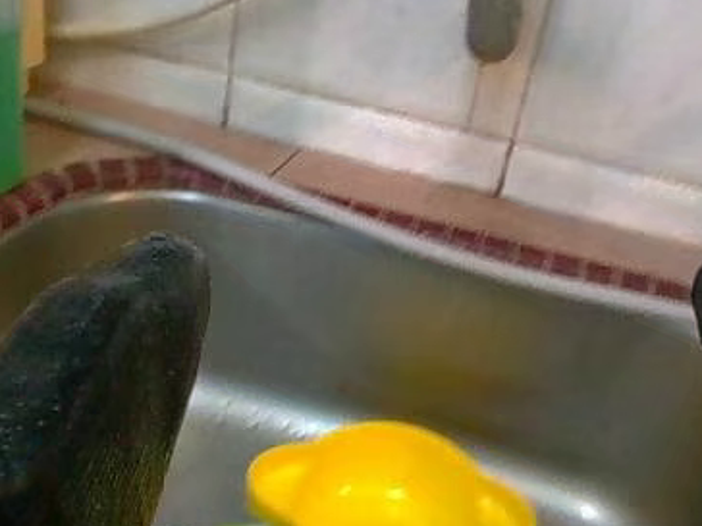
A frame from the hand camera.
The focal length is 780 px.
**Question:** Now find how far the surface at (189, 105) is from the surface at (519, 76).
A) 35.2 inches
B) 71.1 inches
C) 17.4 inches
D) 8.6 inches
**Answer:** D)

**Question:** what is distance of the yellow bowl @ (388, 515) to the camera
A) 16.1 inches
B) 7.8 inches
**Answer:** A)

**Question:** Estimate the distance between the camera and the surface at (56, 93).
A) 11.8 inches
B) 20.1 inches
**Answer:** B)

**Question:** Range to the surface at (519, 76)?
A) 18.0 inches
B) 105.5 inches
C) 32.4 inches
D) 58.5 inches
**Answer:** A)

**Question:** Which is at less depth: the surface at (172, 191) or the surface at (189, 105)?
A) the surface at (172, 191)
B) the surface at (189, 105)
**Answer:** A)

**Question:** Depth to the surface at (668, 27), please.
A) 59.1 inches
B) 8.9 inches
C) 16.7 inches
D) 31.4 inches
**Answer:** C)

**Question:** What's the depth of the surface at (579, 394) in this frame?
A) 10.9 inches
B) 16.9 inches
**Answer:** B)

**Question:** I need the actual distance from the surface at (579, 394) to the yellow bowl @ (388, 515), not the on-screen one.
A) 2.8 inches
B) 4.9 inches
C) 1.6 inches
D) 8.4 inches
**Answer:** B)

